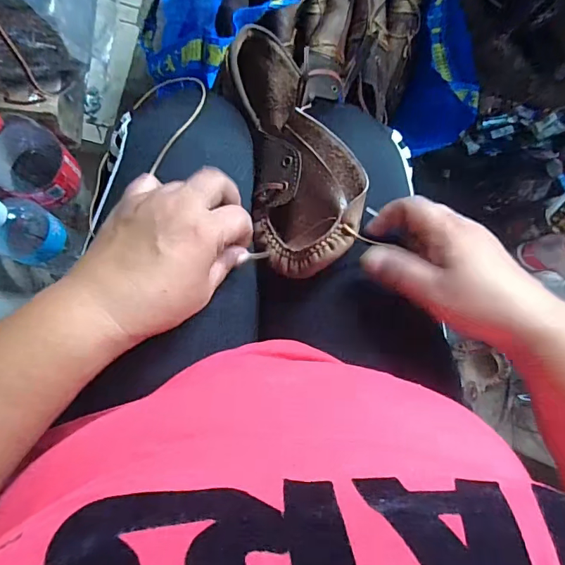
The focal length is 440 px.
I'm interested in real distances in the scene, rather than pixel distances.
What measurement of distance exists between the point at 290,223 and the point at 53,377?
0.20 meters

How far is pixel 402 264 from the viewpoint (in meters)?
0.30

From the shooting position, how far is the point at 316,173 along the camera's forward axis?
34.1cm

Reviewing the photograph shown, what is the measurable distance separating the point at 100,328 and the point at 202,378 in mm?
74

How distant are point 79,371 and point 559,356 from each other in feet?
0.88

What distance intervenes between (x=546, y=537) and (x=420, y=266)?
17.5 centimetres

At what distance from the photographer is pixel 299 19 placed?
643mm

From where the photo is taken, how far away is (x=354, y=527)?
5.80 inches

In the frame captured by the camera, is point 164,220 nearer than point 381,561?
No

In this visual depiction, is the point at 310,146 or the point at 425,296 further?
the point at 310,146

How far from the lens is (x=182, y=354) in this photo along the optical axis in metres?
0.32

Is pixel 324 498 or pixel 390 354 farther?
pixel 390 354

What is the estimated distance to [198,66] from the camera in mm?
462

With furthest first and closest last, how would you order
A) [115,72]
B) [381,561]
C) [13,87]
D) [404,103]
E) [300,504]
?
1. [115,72]
2. [404,103]
3. [13,87]
4. [300,504]
5. [381,561]

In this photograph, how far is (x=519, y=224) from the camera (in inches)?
30.47

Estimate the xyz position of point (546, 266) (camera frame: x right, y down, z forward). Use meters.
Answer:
(0.432, -0.027, 0.725)

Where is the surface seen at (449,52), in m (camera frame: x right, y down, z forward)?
(0.215, -0.296, 0.573)

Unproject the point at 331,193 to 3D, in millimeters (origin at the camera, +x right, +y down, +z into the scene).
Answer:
(36, -67, 333)

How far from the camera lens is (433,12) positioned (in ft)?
1.90

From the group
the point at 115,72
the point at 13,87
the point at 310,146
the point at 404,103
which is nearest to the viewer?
the point at 310,146

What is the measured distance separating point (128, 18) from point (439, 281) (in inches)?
31.43

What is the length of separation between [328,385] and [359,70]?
49.6 cm

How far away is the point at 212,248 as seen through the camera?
27.3 cm
